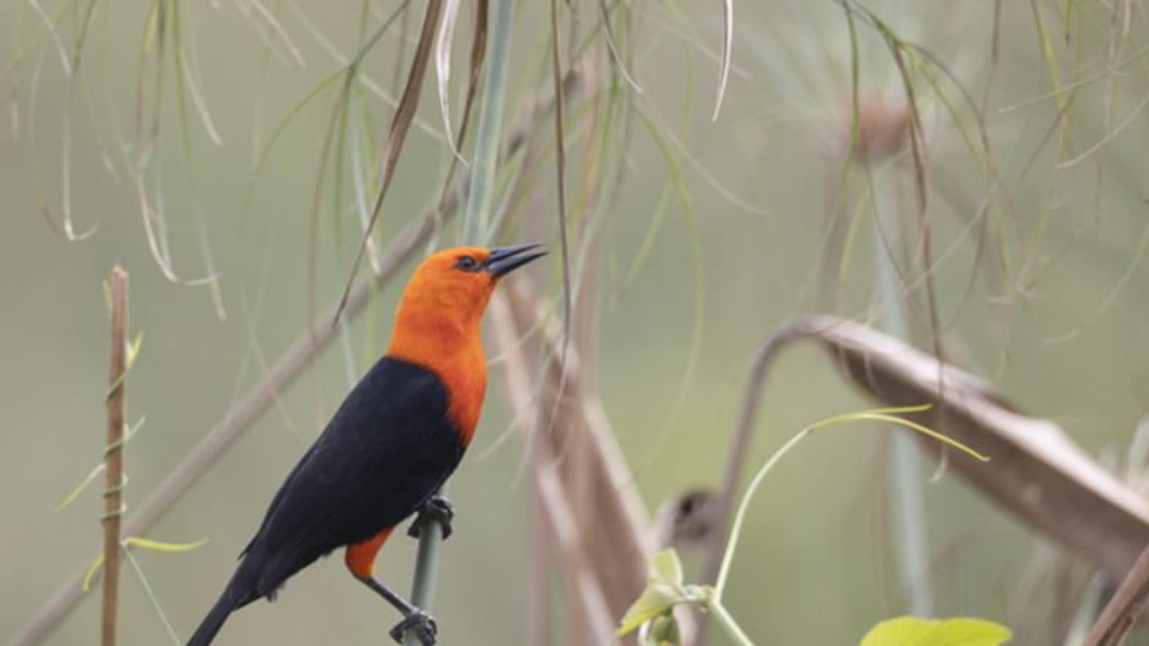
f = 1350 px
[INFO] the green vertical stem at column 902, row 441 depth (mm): 769
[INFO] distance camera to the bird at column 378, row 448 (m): 0.526
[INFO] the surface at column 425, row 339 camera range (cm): 57.1
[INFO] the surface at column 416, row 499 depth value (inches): 21.2
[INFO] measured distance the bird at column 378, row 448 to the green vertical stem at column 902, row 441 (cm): 37.3
